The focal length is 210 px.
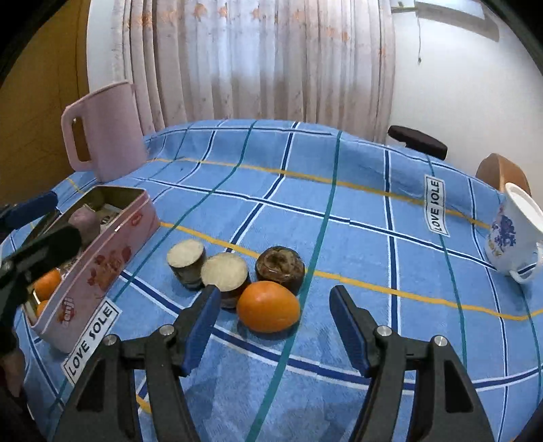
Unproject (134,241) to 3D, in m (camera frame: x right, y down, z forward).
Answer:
(-0.149, 0.008, 0.187)

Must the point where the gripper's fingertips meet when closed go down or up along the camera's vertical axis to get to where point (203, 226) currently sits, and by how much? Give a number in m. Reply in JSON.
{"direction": "up", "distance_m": 0.045}

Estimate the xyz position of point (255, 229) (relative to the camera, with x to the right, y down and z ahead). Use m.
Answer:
(-0.019, -0.005, 0.212)

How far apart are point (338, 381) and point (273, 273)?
0.09 meters

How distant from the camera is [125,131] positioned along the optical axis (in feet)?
1.03

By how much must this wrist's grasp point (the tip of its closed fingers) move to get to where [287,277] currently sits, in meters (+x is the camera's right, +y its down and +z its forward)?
(0.009, -0.005, 0.019)

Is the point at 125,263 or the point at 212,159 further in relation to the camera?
the point at 212,159

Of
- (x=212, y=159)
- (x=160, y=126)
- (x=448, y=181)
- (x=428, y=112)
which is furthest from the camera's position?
(x=428, y=112)

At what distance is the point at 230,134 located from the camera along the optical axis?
34.2 cm

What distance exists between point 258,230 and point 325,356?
135 mm

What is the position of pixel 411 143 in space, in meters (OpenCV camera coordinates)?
(1.201, -0.790, 1.403)

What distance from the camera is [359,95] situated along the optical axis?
4.806 ft

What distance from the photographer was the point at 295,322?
12.9 cm

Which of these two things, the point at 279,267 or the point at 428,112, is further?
the point at 428,112

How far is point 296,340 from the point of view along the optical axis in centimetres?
12.8

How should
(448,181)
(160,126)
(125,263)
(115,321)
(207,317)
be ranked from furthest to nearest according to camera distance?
(160,126)
(448,181)
(125,263)
(115,321)
(207,317)

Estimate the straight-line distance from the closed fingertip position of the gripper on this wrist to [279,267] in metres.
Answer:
0.03

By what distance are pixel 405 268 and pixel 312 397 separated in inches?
5.56

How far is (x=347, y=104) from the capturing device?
146.0cm

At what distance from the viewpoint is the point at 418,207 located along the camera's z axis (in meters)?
0.24

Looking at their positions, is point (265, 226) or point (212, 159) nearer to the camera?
point (265, 226)

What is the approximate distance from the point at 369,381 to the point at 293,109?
1.41 metres

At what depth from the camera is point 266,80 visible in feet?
3.29

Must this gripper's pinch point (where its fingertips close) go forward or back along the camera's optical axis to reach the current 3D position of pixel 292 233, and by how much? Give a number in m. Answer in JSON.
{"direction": "forward", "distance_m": 0.079}

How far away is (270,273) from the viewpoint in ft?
0.49

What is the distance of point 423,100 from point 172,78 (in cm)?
231.2

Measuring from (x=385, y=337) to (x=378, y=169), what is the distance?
9.95 inches
